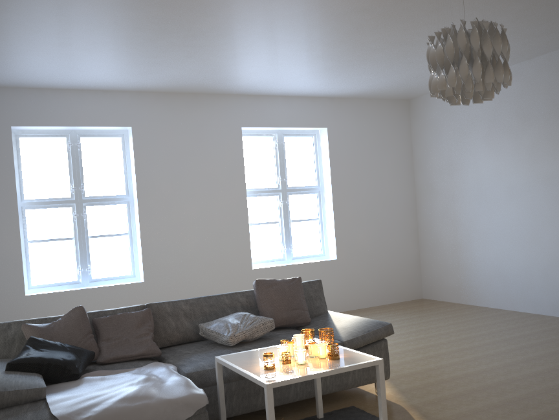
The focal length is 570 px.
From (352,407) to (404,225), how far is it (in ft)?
14.9

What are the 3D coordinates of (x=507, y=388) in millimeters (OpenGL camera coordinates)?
(1559, -1218, -3872)

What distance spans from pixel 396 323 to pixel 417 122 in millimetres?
2964

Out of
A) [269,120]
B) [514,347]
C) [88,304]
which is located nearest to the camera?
[514,347]

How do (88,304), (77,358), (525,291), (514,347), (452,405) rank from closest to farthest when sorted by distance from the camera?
(77,358), (452,405), (514,347), (88,304), (525,291)

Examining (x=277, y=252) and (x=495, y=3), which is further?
(x=277, y=252)

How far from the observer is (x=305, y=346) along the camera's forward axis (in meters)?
3.31

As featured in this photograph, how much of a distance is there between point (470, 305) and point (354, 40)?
3825 mm

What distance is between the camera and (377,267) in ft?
25.3

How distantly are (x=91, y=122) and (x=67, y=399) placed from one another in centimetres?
394

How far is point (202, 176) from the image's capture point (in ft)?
22.0

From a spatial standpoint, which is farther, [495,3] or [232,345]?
[495,3]

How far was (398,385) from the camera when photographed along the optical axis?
4.12 metres

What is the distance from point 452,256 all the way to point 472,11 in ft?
12.1

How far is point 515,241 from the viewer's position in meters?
6.55

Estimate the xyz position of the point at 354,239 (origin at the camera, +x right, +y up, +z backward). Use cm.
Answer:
(99, -39, -758)

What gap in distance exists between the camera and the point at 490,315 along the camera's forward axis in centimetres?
643

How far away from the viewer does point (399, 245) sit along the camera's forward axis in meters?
7.90

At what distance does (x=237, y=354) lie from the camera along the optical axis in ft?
10.9

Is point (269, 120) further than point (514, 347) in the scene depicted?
Yes

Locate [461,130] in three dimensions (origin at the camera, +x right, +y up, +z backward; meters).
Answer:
(2.28, 0.99, -7.22)

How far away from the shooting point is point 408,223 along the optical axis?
7985 millimetres

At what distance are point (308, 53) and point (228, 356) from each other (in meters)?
3.19
